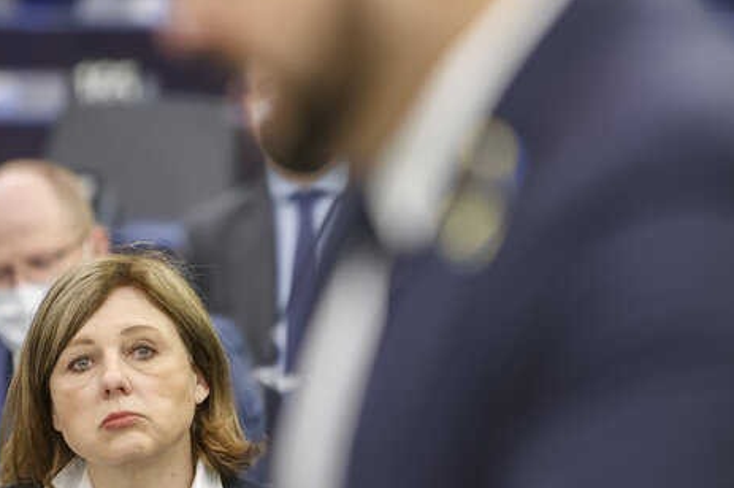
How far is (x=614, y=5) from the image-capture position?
5.43ft

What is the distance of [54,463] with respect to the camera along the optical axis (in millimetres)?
4850

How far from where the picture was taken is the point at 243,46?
1.69 meters

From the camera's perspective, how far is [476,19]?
1.66 meters

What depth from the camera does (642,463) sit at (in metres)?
1.41

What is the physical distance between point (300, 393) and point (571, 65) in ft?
0.76

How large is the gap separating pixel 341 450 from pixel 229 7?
205 millimetres

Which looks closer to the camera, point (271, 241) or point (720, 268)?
point (720, 268)

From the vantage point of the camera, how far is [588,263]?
1.49 m

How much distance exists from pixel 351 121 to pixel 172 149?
30.0 feet

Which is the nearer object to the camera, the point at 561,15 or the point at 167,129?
the point at 561,15

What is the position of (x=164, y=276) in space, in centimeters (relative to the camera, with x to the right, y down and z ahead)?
(-26, 4, 484)

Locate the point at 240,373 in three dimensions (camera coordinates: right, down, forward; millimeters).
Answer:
(-191, 195, 5677)

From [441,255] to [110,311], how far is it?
10.5 ft

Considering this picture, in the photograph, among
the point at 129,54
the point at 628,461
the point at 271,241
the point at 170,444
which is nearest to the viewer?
the point at 628,461

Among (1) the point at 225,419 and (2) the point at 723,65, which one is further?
(1) the point at 225,419

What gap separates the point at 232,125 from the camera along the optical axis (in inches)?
426

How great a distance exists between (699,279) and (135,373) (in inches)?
131

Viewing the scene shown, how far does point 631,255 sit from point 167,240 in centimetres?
713

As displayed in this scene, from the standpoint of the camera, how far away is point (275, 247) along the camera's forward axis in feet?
23.6

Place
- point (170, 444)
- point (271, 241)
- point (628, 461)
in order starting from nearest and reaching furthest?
point (628, 461)
point (170, 444)
point (271, 241)

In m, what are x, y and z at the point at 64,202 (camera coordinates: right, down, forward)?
(-0.54, -0.07, 6.70)

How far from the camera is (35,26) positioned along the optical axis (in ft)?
42.4
